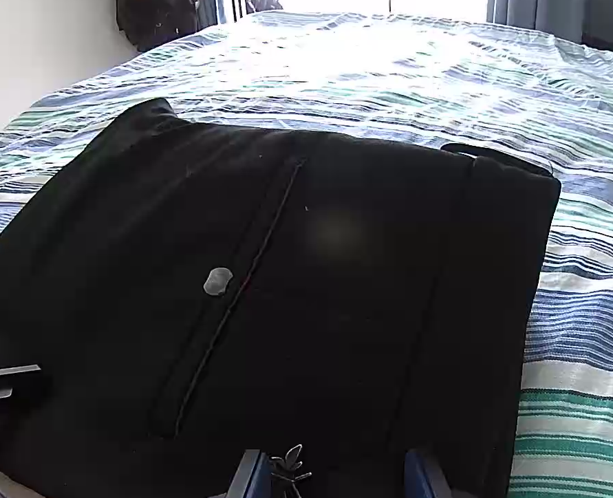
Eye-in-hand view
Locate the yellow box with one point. yellow box not visible
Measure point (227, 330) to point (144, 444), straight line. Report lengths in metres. 0.049
